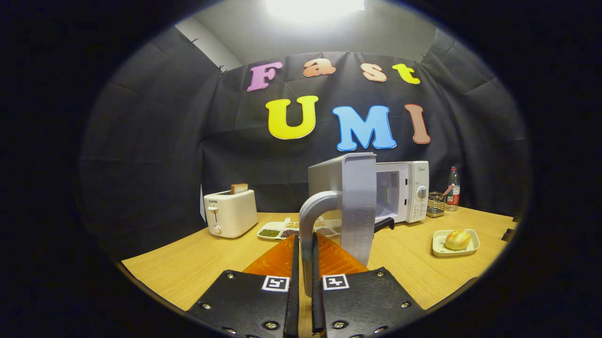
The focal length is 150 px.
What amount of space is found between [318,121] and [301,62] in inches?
25.05

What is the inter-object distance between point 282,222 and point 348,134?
1.946 feet

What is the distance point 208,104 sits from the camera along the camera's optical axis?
837 millimetres

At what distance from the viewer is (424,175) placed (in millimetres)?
388

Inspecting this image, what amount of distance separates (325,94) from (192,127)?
860 mm

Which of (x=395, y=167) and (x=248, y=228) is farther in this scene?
(x=248, y=228)

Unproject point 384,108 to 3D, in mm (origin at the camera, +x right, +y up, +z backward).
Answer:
(468, 454, -741)

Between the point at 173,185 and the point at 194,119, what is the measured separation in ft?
1.59

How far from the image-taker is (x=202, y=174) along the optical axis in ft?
2.77

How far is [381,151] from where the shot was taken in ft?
2.43

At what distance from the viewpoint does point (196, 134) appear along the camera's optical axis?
0.77m

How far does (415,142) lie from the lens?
27.73 inches

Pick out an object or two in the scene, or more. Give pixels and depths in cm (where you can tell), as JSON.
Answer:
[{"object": "white microwave", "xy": [410, 190], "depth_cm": 40.8}, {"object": "white toaster", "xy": [230, 213], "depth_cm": 43.2}, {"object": "wooden table", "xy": [188, 267]}, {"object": "round bread roll", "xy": [457, 239]}, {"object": "small wire rack", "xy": [436, 204]}, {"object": "pale square plate", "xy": [439, 252]}]

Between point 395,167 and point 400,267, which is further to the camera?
point 395,167

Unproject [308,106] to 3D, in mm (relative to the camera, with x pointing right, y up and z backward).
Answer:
(19, 458, -810)

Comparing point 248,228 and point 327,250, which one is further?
point 248,228

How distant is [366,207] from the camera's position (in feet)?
0.38

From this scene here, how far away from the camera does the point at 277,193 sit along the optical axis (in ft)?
2.69
